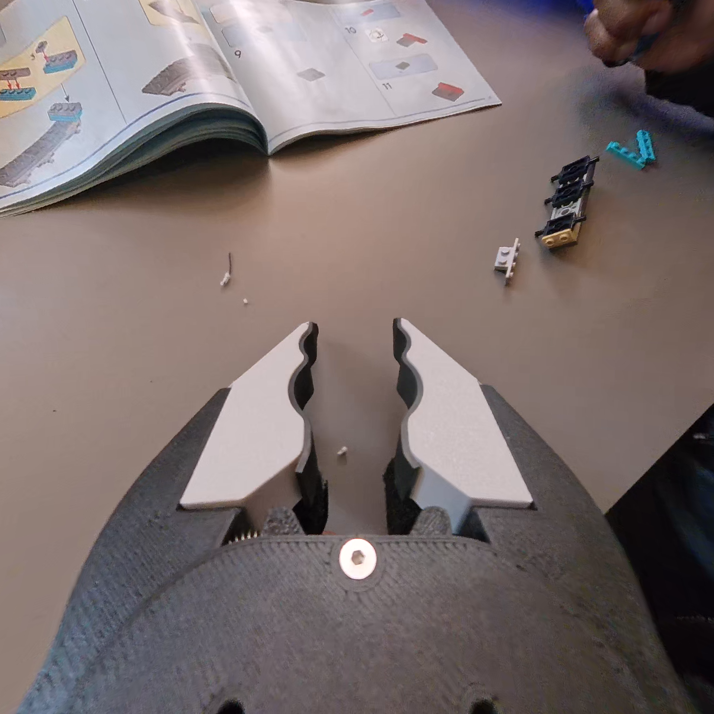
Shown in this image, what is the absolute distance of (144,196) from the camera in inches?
6.46

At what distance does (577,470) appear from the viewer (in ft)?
0.53

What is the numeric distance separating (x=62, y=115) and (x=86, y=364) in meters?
0.13

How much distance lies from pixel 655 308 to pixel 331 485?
0.24 meters

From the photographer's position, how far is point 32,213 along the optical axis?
0.495ft

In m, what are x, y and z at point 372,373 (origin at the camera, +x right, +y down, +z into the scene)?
(0.008, 0.009, 0.157)

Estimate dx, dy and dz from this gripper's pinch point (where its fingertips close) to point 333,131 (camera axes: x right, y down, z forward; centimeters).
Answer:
(-1.5, -12.8, 3.9)

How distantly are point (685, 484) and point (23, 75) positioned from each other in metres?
0.47

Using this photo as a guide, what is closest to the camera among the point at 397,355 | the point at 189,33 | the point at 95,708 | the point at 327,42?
the point at 95,708

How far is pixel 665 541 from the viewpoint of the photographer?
20.8 centimetres

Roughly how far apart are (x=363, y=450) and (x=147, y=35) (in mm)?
237

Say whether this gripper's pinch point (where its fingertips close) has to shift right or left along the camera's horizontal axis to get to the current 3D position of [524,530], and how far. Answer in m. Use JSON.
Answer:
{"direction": "right", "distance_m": 0.032}

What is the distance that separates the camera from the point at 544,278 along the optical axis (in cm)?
19.6

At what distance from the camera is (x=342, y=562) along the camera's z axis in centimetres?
5.1

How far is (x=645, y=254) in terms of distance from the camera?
21.8 centimetres

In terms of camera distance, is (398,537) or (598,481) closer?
(398,537)

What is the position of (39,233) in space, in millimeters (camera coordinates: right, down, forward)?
(-157, -61, 149)

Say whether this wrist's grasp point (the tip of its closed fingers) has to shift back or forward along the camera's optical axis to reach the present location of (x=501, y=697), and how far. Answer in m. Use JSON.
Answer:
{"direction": "back", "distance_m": 0.115}

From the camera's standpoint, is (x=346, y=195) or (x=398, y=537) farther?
(x=346, y=195)

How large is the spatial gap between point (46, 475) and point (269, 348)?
102 mm

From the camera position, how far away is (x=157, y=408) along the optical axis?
0.14 m

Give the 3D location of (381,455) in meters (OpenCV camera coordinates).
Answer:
(0.012, 0.048, 0.146)

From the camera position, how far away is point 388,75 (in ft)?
0.74

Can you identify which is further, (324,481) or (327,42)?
(327,42)

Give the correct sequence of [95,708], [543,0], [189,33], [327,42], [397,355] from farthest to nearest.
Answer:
1. [543,0]
2. [327,42]
3. [189,33]
4. [397,355]
5. [95,708]

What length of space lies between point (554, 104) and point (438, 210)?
16.8 cm

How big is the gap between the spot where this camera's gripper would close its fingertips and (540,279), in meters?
0.13
